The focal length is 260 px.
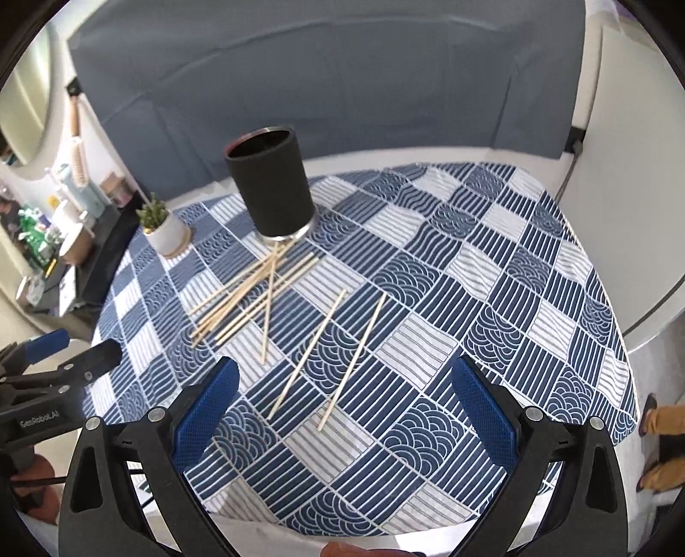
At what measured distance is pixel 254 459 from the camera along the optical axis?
0.799 ft

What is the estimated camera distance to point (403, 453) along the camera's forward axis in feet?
0.760

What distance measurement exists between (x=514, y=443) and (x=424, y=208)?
0.418 metres

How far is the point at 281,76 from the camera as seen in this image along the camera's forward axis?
0.369 metres

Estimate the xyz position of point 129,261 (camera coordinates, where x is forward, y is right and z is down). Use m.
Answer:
(0.469, -0.497, -0.056)

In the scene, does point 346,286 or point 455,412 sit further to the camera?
point 346,286

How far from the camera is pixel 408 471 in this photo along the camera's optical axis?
22.1 centimetres

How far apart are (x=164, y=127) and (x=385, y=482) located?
73.8 cm

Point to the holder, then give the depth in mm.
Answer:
[271,184], 327 mm

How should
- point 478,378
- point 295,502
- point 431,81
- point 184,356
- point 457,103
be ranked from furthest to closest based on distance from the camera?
point 457,103 → point 431,81 → point 184,356 → point 295,502 → point 478,378

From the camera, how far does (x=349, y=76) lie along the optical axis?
379 millimetres

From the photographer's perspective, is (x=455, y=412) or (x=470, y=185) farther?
(x=470, y=185)

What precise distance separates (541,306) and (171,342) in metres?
0.549

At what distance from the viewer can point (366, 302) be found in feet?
1.113

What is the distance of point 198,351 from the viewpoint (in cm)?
32.8

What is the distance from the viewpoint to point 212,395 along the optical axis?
86 millimetres

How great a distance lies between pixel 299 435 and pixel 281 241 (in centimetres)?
28.5

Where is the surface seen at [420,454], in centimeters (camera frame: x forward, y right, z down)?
(23.0, 8.4, 18.0)
